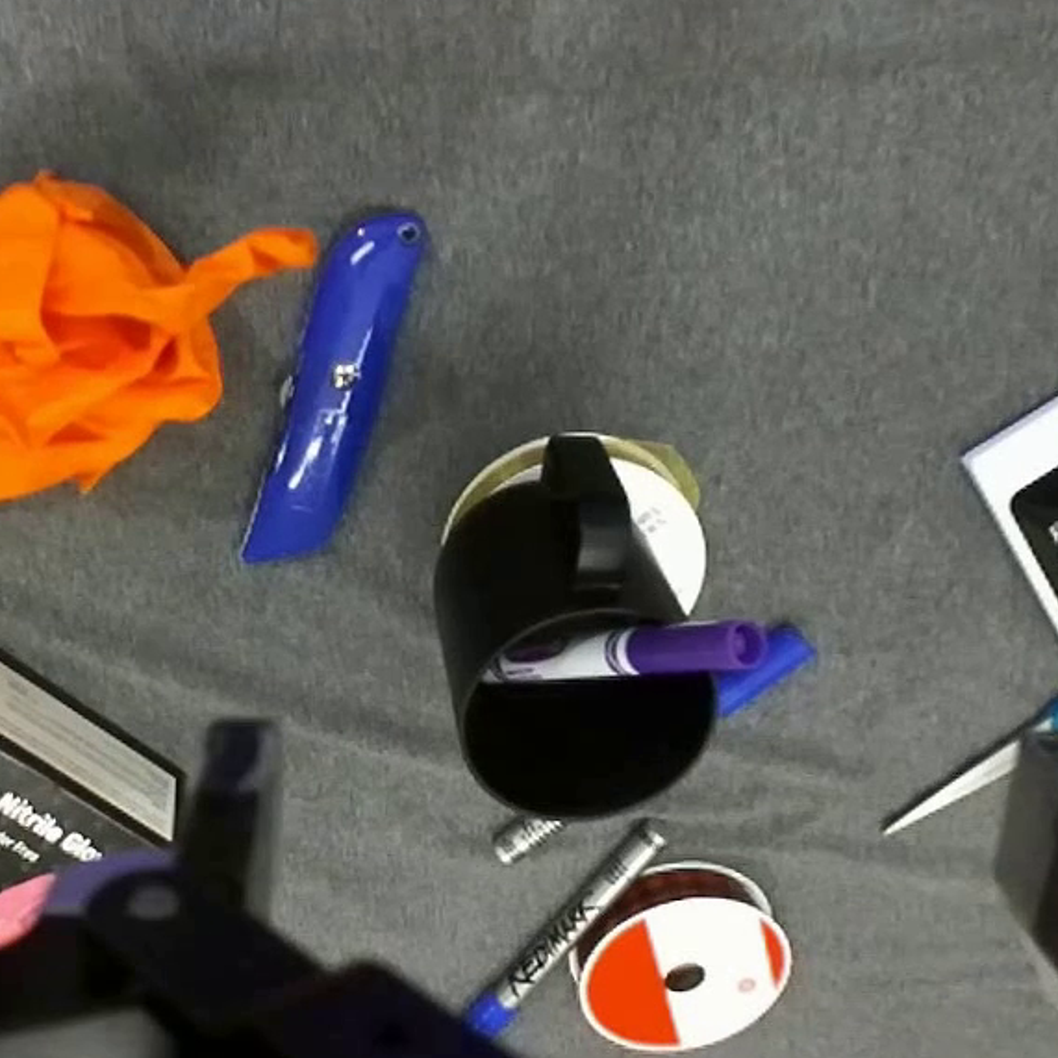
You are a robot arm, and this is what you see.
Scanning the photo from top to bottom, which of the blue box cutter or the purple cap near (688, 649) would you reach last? The purple cap.
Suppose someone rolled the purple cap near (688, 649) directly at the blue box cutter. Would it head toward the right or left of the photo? Left.
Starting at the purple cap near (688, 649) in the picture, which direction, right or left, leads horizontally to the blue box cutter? Left.
